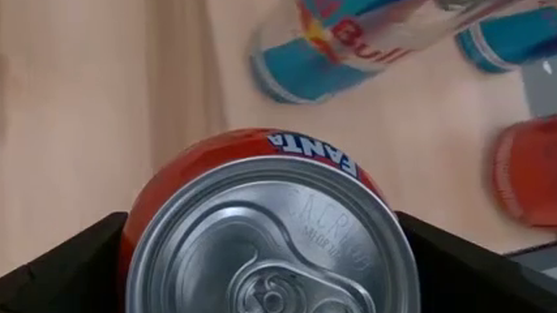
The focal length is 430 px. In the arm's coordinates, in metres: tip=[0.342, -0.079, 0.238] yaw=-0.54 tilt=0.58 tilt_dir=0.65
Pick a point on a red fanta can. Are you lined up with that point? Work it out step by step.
Red fanta can: at (273, 270)
Where the gripper would land: (263, 226)
Error right in the image ≈ -0.007 m (measured parallel to the ground, though from here the point appears right of the landing spot)
Error up in the image ≈ -0.008 m
Image right, in the arm's axes = (cos(yaw), sin(yaw)) = (cos(-0.54), sin(-0.54)) = (0.858, -0.514)
Image up, in the arm's axes = (-sin(yaw), cos(yaw)) = (0.514, 0.858)
Move = error right × image right + error up × image up = -0.007 × (0.858, -0.514) + (-0.008) × (0.514, 0.858) = (-0.010, -0.003) m
New position = tip + move = (0.342, -0.079) + (-0.010, -0.003) = (0.332, -0.082) m
Distance to move = √((-0.010)² + (-0.003)²) = 0.010 m
Lined up (within 0.02 m)? 0.010 < 0.02, so yes
